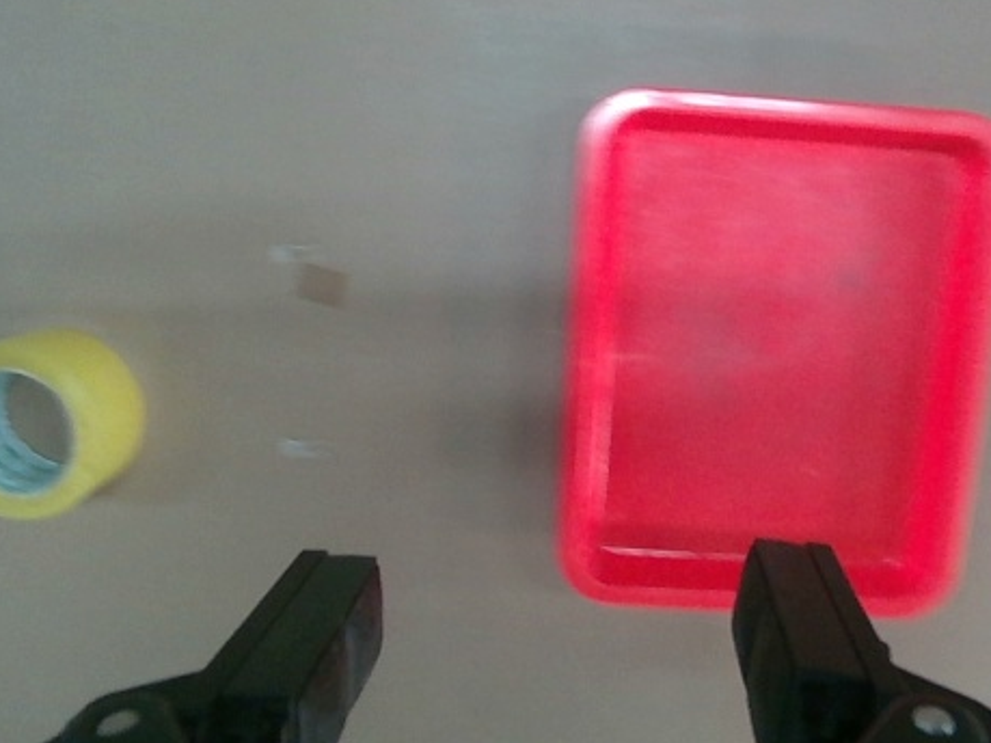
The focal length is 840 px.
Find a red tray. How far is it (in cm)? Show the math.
Pixel: (793, 262)
Opposite edges: (573, 342), (988, 369)
Apparent span = √((988 - 573)² + (369 - 342)²) = 416 px
Actual span ≈ 26.5 cm
Depth = focal length · actual span / apparent span = 840 · 26.5 / 416 = 53.5 cm
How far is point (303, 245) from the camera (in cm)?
53.5
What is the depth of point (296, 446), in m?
0.559
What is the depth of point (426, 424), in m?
0.558
